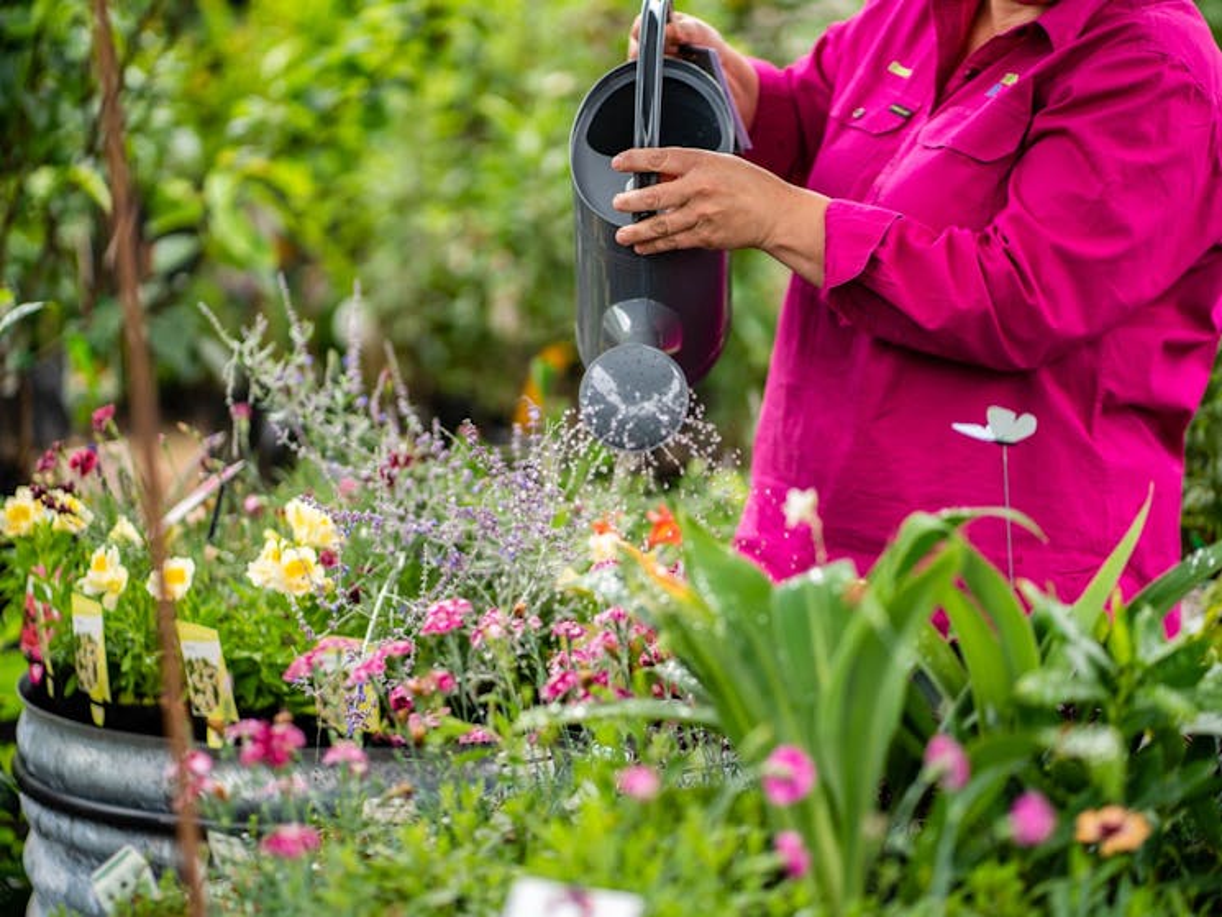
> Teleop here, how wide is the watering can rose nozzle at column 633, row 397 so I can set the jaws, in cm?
9.3 centimetres, roughly.
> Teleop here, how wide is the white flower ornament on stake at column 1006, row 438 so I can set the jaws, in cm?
5.8 centimetres, roughly.
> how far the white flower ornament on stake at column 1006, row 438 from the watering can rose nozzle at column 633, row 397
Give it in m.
About 0.347 metres.
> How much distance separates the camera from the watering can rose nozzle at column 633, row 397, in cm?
Roughly 192.8 centimetres.
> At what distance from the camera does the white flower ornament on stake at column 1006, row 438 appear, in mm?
Maybe 1725 millimetres.
